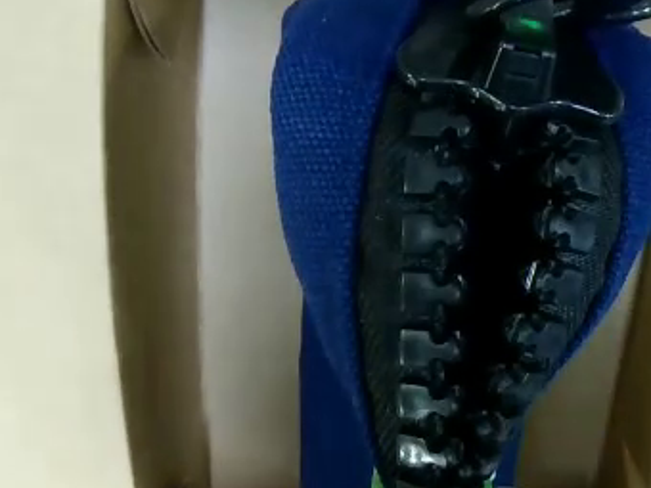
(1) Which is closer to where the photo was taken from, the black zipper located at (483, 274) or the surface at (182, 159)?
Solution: the black zipper located at (483, 274)
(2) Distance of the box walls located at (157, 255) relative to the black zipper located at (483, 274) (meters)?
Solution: approx. 0.153 meters
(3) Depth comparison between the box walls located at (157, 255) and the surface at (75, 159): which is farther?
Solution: the box walls located at (157, 255)
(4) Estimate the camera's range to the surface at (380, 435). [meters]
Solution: approx. 0.101 meters
